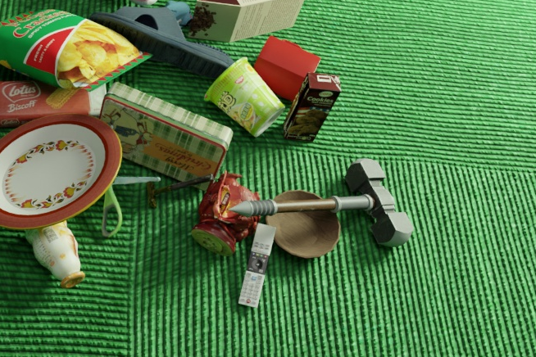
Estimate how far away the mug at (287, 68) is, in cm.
131.4
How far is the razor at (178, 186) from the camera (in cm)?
115.2
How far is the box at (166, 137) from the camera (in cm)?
116.5
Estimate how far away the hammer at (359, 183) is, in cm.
112.0
